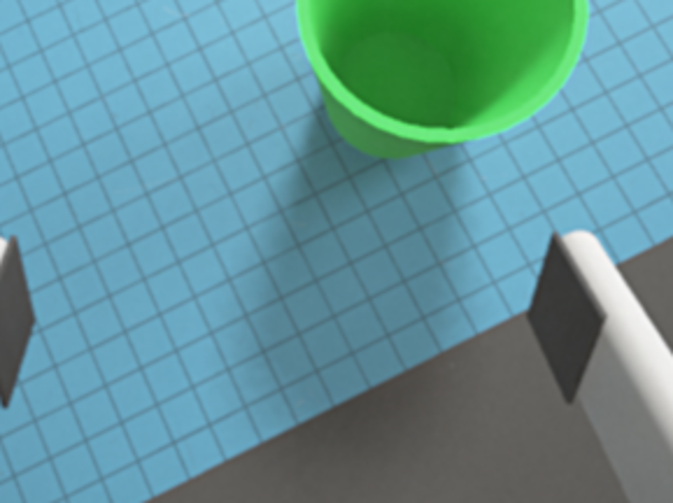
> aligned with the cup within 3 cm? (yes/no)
no
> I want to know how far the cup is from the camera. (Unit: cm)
About 25.1 cm from the camera.
